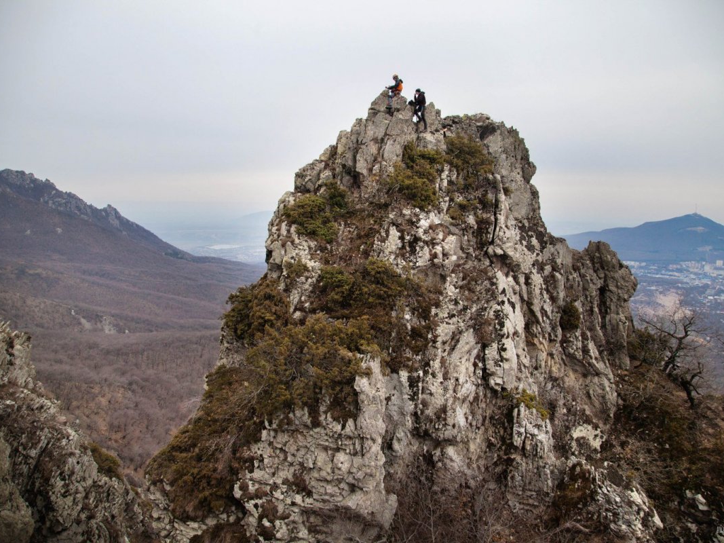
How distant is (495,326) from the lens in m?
15.2

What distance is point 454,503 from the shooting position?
1333 cm

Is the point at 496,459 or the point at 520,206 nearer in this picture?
the point at 496,459

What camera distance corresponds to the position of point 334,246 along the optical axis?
16.8m

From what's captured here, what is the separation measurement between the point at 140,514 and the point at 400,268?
16.6 m

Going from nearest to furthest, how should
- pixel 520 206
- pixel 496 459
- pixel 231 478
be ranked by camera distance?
pixel 231 478
pixel 496 459
pixel 520 206

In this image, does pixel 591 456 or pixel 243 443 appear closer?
pixel 243 443

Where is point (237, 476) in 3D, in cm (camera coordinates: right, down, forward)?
(-420, 692, 1221)

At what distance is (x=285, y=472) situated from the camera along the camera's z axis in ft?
39.9

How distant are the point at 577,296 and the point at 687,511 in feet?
33.1

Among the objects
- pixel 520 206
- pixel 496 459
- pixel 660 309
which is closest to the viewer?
pixel 496 459

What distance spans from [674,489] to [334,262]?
715 inches

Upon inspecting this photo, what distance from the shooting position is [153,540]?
48.8 feet

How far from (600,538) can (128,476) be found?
49.0 meters

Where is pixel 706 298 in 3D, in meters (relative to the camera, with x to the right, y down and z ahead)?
(74.84, 5.88, 76.46)

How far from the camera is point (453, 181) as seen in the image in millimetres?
18045

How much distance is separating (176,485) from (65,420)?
6.73m

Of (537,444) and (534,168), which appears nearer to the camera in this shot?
(537,444)

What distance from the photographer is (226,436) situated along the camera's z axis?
1267 cm

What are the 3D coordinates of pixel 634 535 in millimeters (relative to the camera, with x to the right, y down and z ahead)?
(10127, 9791, 13125)

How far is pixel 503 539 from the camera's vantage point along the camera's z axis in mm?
12834

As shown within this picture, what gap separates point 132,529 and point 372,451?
39.1ft

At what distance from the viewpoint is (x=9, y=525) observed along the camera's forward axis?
9.25 metres
